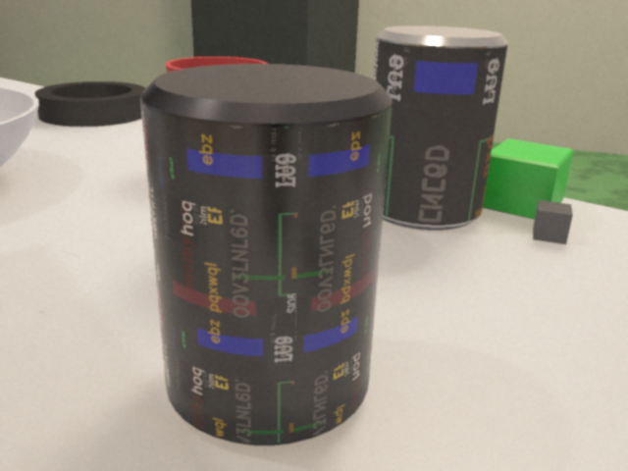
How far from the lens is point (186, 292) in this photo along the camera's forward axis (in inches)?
6.81

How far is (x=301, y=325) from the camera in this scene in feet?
0.56

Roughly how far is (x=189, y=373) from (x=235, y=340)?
2.4cm

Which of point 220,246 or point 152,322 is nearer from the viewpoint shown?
point 220,246

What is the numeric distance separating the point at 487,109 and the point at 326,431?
21.4cm

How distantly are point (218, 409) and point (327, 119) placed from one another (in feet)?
0.31

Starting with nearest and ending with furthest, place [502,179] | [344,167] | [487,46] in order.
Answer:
[344,167] < [487,46] < [502,179]

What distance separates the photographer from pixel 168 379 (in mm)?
200

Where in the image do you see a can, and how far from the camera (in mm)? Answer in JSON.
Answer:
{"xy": [266, 243], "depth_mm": 159}

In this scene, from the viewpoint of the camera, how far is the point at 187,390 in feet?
0.62

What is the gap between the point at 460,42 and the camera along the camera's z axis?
1.023 feet

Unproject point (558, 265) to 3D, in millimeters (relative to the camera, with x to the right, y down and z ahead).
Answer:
(131, 16, 320)

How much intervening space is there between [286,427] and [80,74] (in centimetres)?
381.6

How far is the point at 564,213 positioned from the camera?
1.111 feet

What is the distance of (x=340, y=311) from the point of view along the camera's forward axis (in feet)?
0.58

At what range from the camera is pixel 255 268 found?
16.2 centimetres

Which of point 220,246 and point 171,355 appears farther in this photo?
point 171,355

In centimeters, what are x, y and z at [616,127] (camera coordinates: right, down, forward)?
(146.5, -52.5, 290.3)
